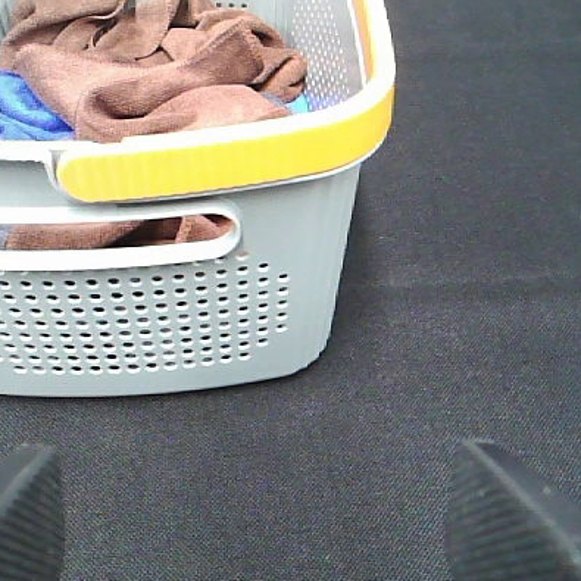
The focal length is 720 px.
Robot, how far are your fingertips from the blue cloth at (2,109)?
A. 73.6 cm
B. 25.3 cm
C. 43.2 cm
C
